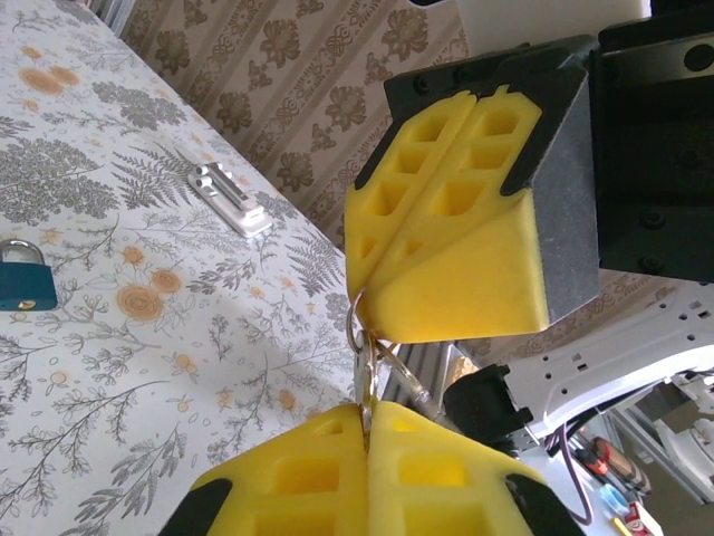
Question: Say whether the padlock seen at (26, 281) is less than 18cm from the pincer tips.
Answer: No.

